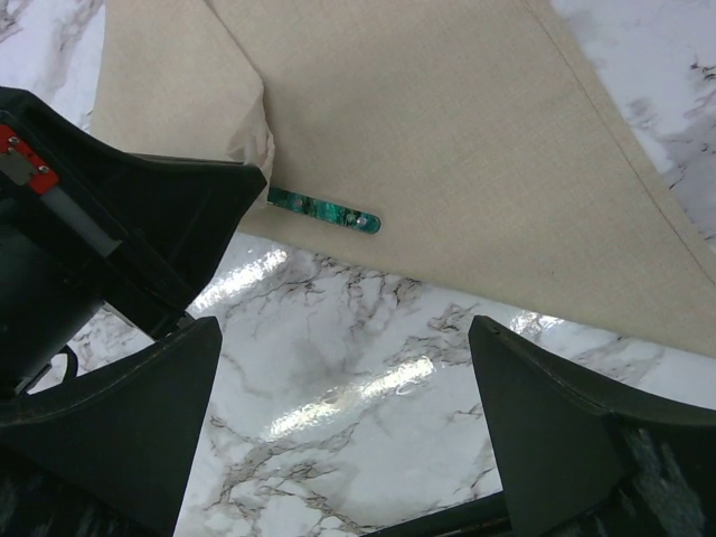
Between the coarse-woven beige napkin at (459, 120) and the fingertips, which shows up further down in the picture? the fingertips
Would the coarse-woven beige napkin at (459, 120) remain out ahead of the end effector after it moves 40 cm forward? no
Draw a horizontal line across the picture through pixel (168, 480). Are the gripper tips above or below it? above
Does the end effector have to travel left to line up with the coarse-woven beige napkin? no
